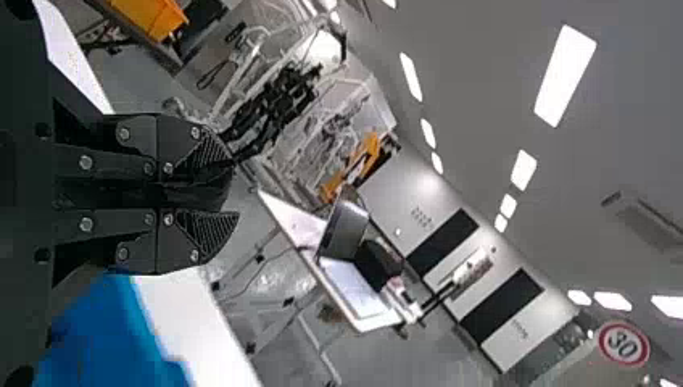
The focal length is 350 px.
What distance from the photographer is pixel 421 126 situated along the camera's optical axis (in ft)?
24.17

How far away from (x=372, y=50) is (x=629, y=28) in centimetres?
473.9

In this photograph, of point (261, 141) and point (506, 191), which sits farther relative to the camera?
point (506, 191)

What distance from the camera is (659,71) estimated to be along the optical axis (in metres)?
2.17

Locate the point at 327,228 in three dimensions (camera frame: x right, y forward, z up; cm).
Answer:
(-6.3, 115.4, -12.0)

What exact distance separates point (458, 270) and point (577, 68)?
6.63 m

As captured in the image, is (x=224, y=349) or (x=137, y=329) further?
(x=224, y=349)

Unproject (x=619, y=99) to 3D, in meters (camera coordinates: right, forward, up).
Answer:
(2.030, 2.584, 0.691)

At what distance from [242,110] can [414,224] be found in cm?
604.8

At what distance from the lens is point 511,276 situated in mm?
8401

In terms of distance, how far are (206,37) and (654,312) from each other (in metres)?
7.25

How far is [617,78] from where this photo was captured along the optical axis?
2.46 meters

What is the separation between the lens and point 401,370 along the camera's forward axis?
3398 mm

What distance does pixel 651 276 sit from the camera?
418.0 centimetres

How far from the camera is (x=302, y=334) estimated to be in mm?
2281

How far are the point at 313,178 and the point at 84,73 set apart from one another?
5196 millimetres

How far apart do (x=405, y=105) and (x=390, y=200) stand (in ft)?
7.82

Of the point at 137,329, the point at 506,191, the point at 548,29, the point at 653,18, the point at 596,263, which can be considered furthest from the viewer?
the point at 506,191

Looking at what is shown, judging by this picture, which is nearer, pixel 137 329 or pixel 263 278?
pixel 137 329

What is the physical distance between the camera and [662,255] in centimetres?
354.9

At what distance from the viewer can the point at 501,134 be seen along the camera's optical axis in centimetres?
470.3

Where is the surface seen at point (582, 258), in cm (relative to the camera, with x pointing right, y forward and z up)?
(382.7, 564.5, -109.0)

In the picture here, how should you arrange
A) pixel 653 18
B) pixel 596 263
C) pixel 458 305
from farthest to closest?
pixel 458 305, pixel 596 263, pixel 653 18
